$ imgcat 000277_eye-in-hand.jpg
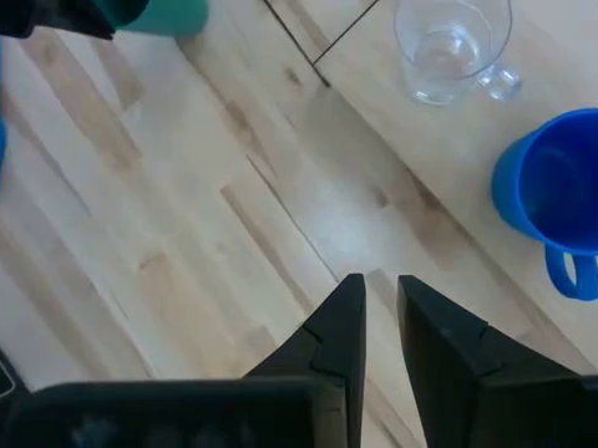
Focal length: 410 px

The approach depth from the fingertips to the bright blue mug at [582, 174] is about 21 cm.
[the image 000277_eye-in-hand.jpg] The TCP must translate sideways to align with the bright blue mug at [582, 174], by 17 cm right.
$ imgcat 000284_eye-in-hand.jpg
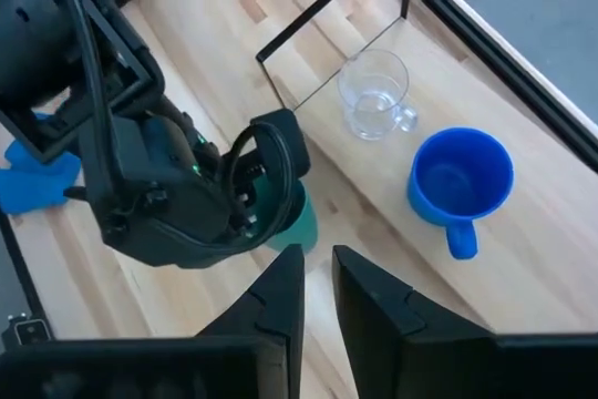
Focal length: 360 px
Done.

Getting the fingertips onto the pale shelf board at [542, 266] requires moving 26 cm right, 14 cm down and 23 cm forward.
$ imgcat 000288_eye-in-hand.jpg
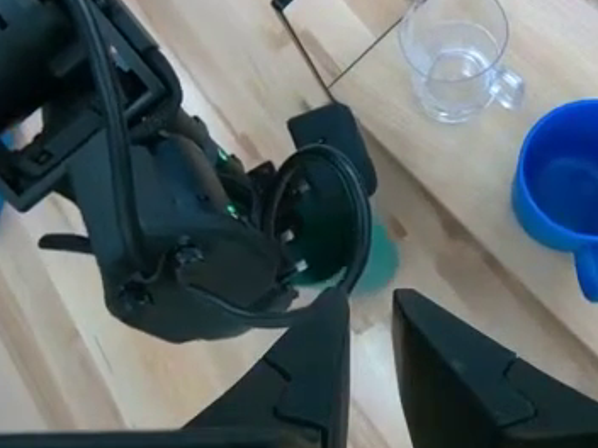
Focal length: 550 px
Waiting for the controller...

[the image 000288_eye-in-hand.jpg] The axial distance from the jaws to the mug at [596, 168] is 29 cm.
